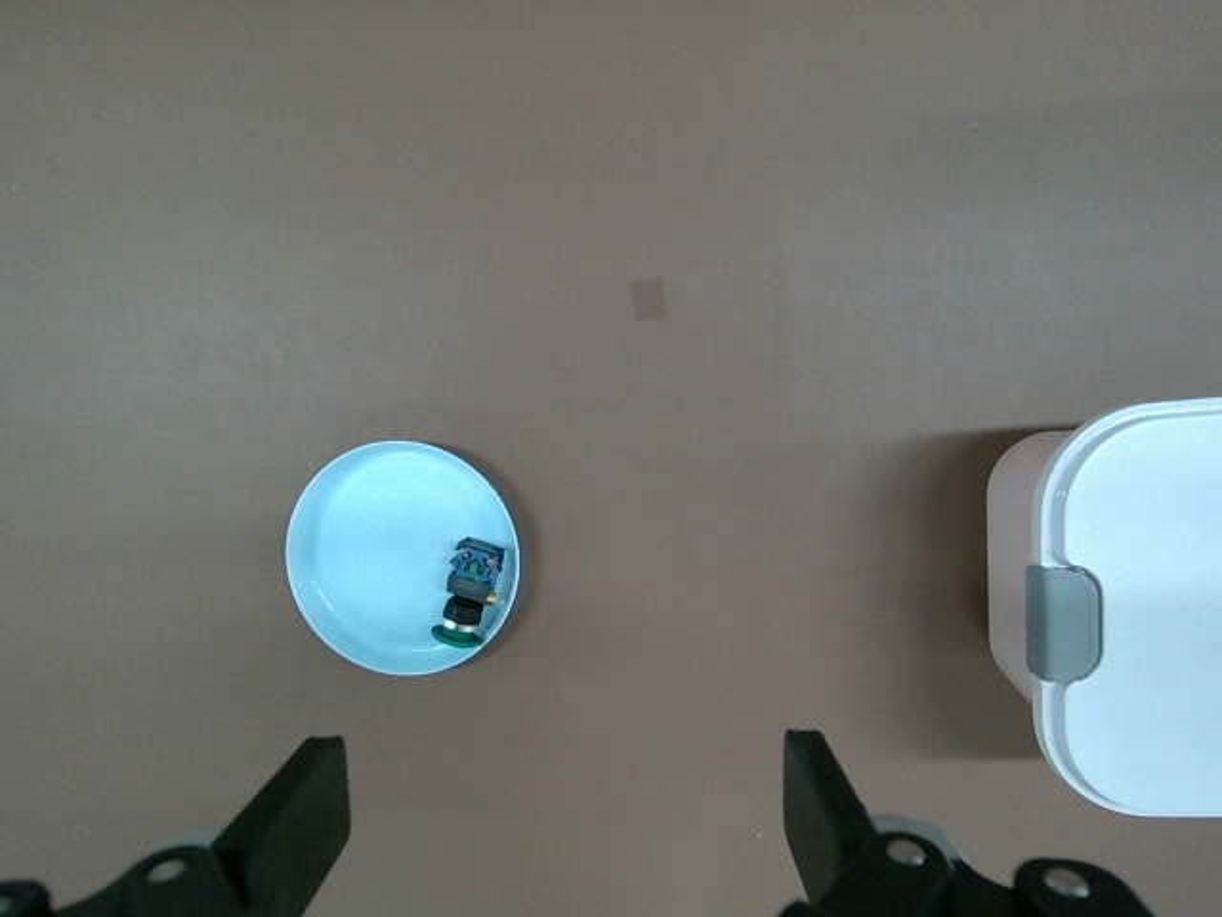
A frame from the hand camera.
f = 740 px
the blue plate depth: 23.1 inches
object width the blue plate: 7.2 inches
